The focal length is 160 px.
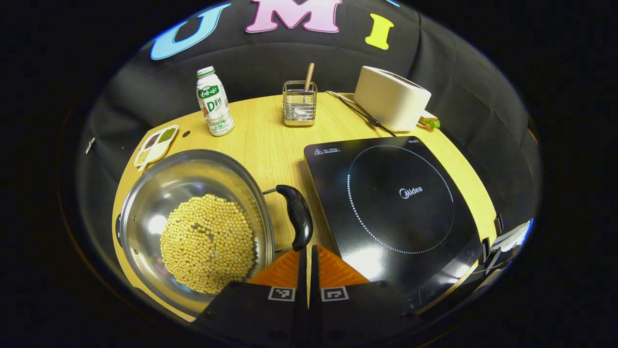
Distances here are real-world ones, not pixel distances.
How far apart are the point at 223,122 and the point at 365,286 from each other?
39.9 cm

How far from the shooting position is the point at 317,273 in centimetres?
8.7

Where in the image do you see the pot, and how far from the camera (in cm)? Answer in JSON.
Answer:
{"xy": [193, 222], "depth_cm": 18.1}

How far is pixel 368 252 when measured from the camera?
0.140 m

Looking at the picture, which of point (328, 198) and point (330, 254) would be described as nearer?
point (330, 254)

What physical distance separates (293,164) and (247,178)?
0.392 feet

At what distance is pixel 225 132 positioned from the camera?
326 millimetres

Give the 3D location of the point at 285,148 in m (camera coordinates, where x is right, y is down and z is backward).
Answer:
(-0.047, -0.065, -0.304)

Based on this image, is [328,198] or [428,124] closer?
[328,198]

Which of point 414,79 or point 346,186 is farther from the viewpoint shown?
point 414,79

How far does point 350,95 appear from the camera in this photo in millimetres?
493

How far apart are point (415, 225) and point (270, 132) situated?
1.134 feet

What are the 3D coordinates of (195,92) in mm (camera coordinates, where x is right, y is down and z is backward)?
(-430, -365, -377)

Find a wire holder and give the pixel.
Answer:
[299, 104]

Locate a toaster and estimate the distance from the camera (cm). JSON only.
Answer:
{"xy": [391, 99], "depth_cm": 28.8}

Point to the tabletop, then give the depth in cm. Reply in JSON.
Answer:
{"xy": [270, 144], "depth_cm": 31.0}

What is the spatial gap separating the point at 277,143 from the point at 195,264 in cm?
29.6

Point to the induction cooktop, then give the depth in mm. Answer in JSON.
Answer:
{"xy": [391, 203], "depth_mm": 177}

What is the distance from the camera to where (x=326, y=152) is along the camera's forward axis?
226 mm

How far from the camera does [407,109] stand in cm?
27.9

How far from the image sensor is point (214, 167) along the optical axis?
0.634 feet

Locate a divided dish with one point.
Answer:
[155, 144]

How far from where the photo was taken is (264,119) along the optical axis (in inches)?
14.59
